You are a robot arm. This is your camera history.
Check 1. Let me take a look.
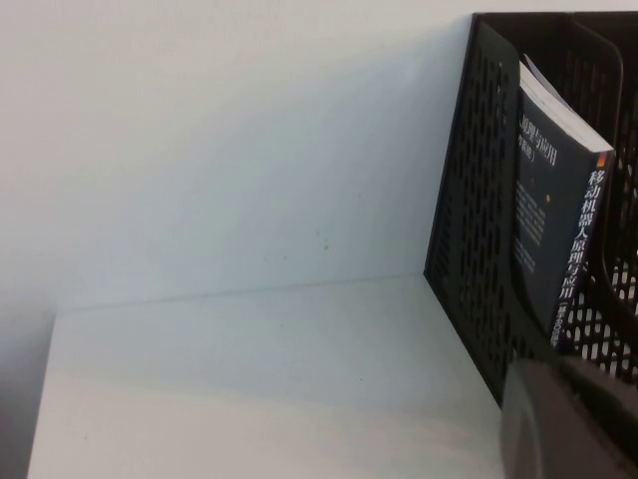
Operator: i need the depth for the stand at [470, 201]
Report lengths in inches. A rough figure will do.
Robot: Around 22 in
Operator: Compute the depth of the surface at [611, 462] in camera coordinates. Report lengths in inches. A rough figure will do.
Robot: Around 3 in
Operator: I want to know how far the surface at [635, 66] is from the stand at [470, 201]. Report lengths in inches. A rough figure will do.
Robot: Around 7 in
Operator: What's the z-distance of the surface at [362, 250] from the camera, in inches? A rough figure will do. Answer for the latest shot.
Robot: Around 25 in
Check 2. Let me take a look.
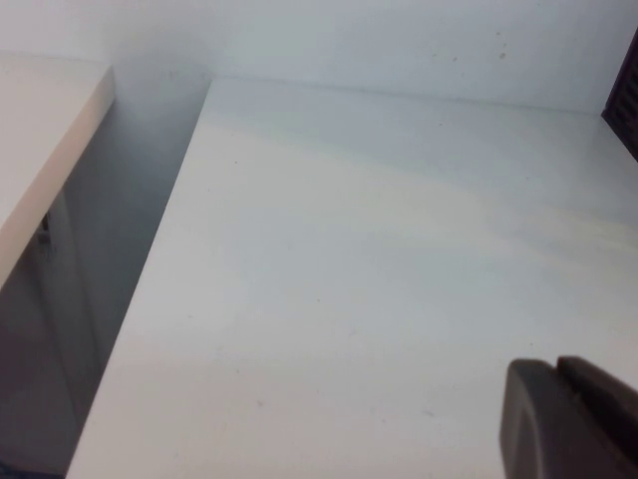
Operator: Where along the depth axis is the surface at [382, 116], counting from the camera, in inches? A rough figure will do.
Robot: Around 22 in
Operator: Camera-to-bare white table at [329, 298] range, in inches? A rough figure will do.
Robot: Around 14 in
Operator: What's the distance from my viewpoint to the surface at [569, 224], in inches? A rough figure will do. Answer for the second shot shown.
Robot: Around 18 in
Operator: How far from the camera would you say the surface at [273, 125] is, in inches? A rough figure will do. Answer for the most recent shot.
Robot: Around 20 in
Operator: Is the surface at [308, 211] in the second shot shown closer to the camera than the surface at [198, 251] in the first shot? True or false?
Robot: True
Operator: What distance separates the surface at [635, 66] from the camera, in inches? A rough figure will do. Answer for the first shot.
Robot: Around 21 in
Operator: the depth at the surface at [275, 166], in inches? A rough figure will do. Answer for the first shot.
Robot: Around 22 in
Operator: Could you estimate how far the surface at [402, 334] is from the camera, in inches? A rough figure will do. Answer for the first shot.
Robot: Around 24 in
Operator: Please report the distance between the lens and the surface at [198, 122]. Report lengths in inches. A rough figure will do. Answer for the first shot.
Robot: Around 20 in
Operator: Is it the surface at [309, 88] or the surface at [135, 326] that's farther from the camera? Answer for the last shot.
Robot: The surface at [309, 88]
